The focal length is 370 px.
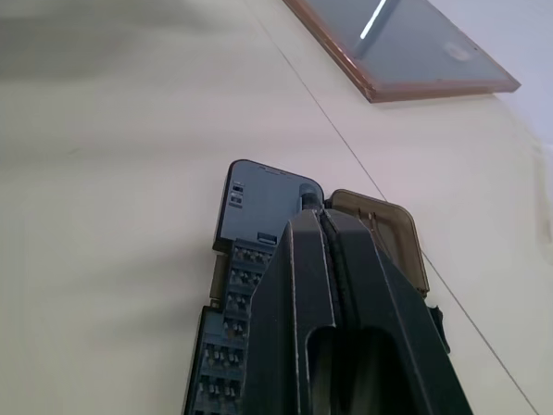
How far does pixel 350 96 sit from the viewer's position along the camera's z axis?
477mm

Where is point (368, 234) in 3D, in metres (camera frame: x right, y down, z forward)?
(0.018, 0.005, 0.074)

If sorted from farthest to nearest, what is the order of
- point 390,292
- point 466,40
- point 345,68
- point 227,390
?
point 466,40 > point 345,68 > point 227,390 > point 390,292

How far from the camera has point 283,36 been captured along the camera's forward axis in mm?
512

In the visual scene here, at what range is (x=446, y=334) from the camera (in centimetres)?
29.9

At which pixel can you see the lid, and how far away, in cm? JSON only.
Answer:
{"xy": [383, 227], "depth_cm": 30.2}

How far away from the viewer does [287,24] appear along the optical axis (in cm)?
54.1

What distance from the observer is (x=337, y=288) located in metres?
0.065

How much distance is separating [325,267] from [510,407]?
1.004 ft

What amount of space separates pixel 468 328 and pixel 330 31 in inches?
16.96

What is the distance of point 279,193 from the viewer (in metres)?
0.269

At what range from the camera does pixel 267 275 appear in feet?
0.235

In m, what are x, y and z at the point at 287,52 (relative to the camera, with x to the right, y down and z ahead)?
(0.015, -0.209, 0.490)

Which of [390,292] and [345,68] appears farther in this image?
[345,68]

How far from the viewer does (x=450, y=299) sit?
0.326 meters

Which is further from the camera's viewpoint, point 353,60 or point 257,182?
point 353,60

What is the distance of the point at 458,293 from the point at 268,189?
8.11 inches

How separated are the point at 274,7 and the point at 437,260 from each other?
1.455 ft
